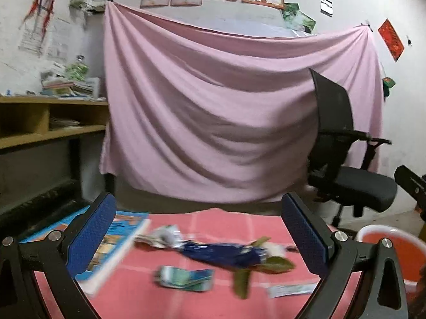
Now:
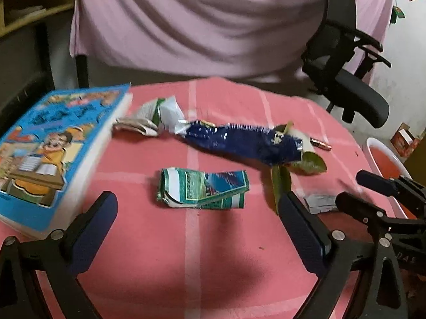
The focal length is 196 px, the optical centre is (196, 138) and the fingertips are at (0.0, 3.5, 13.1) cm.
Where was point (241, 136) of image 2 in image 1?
[219, 250]
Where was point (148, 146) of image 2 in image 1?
[156, 253]
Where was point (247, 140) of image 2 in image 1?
[223, 252]
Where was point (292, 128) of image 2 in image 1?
[266, 241]
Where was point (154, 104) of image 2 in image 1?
[163, 229]
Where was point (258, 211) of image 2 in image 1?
[224, 295]
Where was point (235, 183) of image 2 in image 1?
[205, 275]
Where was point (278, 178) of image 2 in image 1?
[244, 276]
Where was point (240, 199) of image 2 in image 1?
[209, 286]
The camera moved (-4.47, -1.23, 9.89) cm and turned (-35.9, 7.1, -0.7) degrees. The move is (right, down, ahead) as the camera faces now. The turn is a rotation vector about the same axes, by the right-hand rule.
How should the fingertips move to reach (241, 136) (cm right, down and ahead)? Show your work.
In image 1: (219, 250)
Lens distortion: large, but it mostly cancels out here
Corrected for the turn = (219, 250) rotated by (35.9, -7.1, 0.7) degrees = (192, 117)
Parallax in x = 192 − 241 = -49 px
Pixels from centre = 192 − 196 = -4 px
Depth = (focal length × move right − pixels from centre × move ahead) ÷ parallax = (196 × (-4.47) − (-4) × 9.89) ÷ (-49) = (-876.12 − (-39.56)) ÷ (-49) = -836.56 ÷ (-49) = 17.1 cm
Right of the camera ≈ 4.1 cm
Down from the camera ≈ -0.2 cm
Offset = (right, down, depth) − fingertips = (4.1, -0.2, 17.1) − (0.0, 3.5, 13.1) = (4.1, -3.7, 4.0) cm
Is that point where the fingertips would close? no
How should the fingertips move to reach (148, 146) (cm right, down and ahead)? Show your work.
In image 1: (156, 253)
Lens distortion: too large to triangulate
Depth by eye ≈ 17.6 cm
Right of the camera = (x − centre x) × depth ÷ focal length = (148 − 196) × 17.6 ÷ 196 = -4.3 cm
Down from the camera = (y − centre y) × depth ÷ focal length = (146 − 138) × 17.6 ÷ 196 = 0.7 cm
Offset = (right, down, depth) − fingertips = (-4.3, 0.7, 17.6) − (0.0, 3.5, 13.1) = (-4.3, -2.8, 4.5) cm
Is that point where the fingertips would close? no
